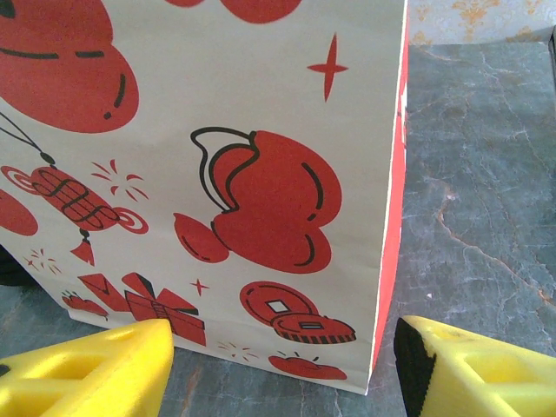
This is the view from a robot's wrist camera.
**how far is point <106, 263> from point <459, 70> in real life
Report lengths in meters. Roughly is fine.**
0.46 meters or so.

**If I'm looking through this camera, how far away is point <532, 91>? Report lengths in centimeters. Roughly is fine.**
Its depth is about 36 centimeters.

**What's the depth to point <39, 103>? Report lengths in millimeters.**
Somewhere near 96 millimeters.

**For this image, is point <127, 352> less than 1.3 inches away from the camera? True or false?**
false

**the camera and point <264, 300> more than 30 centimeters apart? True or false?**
false

